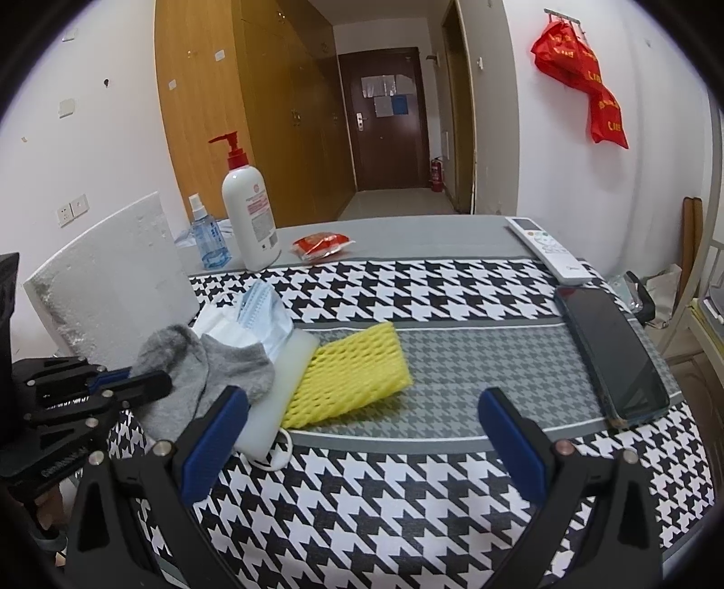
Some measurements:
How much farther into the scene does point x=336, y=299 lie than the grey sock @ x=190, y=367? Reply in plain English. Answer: by 0.127 m
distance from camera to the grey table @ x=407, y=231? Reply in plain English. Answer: Close to 0.415 m.
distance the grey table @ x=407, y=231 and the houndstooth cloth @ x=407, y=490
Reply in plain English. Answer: Close to 0.362 m.
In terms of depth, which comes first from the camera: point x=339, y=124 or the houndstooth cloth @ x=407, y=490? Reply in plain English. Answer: The nearer one is the houndstooth cloth @ x=407, y=490.
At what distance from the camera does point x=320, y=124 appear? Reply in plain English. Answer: It's 2.162 m away.
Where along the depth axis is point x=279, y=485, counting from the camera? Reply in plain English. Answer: 0.141 m.
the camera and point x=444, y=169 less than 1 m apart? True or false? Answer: False
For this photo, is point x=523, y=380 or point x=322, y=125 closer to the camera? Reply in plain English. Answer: Point x=523, y=380, it seems.
